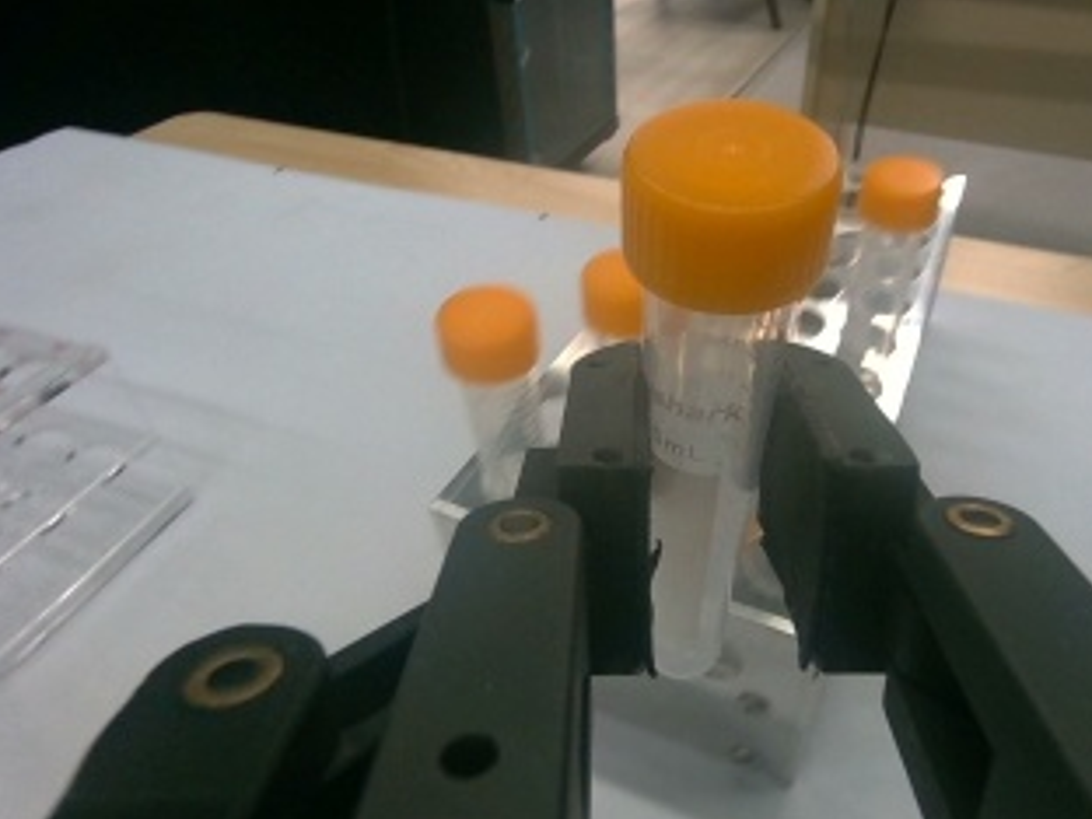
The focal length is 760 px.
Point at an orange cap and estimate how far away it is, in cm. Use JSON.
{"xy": [729, 180], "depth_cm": 6.0}
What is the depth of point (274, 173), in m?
0.51
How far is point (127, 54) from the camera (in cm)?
114.0
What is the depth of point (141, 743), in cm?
5.1
